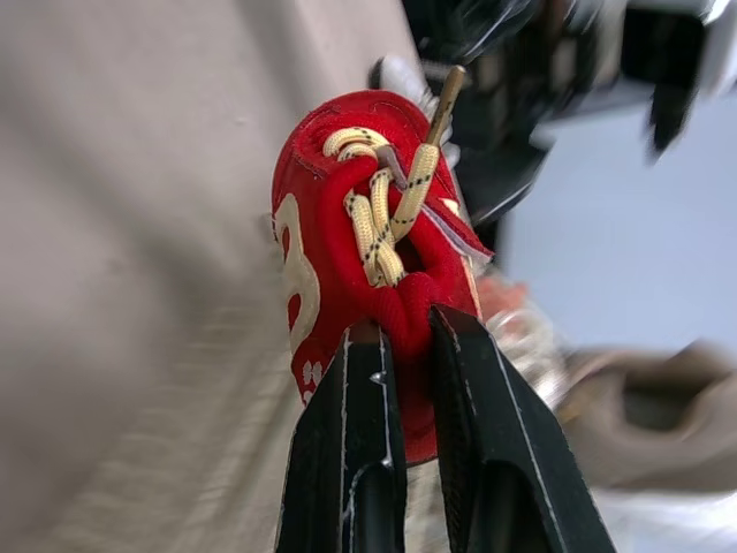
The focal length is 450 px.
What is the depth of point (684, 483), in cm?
24.3
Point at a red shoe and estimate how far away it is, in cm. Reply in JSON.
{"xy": [389, 282], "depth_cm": 9.8}
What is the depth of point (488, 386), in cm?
6.7
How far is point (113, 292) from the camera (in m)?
0.218
